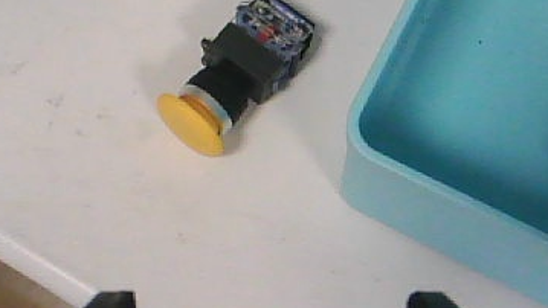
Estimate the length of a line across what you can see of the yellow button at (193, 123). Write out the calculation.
Real size ≈ 3.6 cm
Edge pixels: (165, 95), (222, 152)
Size in pixels = √((222 - 165)² + (152 - 95)²) = 81 px
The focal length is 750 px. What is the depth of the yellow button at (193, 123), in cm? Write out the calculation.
Depth = focal length · real size / size in pixels = 750 · 3.6 / 81 = 33.3 cm
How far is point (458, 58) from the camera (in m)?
0.38
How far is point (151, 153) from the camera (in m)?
0.36
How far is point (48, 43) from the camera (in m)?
0.38
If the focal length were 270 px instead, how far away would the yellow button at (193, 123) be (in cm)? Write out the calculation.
Depth = focal length · real size / size in pixels = 270 · 3.6 / 81 = 12.0 cm
